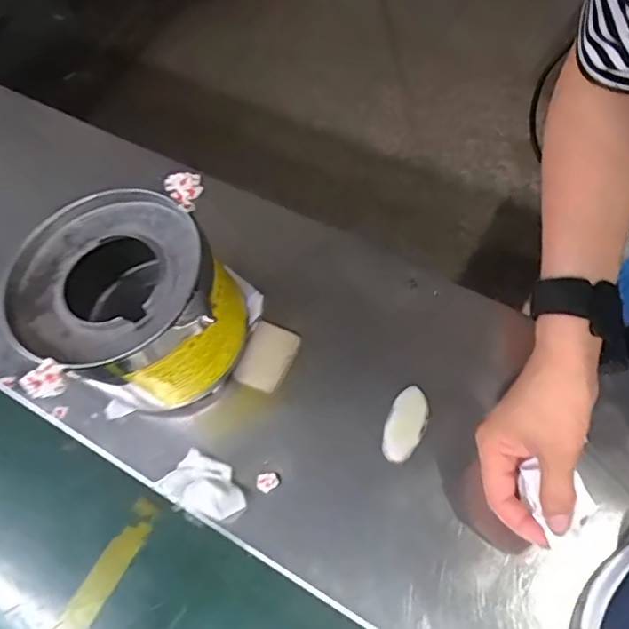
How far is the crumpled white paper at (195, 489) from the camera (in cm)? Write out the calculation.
Edge pixels: (170, 471), (244, 508)
Physical span ≈ 6.4 cm
Span in pixels = √((244 − 170)² + (508 − 471)²) = 83 px
Focal length ≈ 560 px
Depth = focal length × physical span ÷ span in pixels = 560 × 6.4 ÷ 83 = 43.2 cm
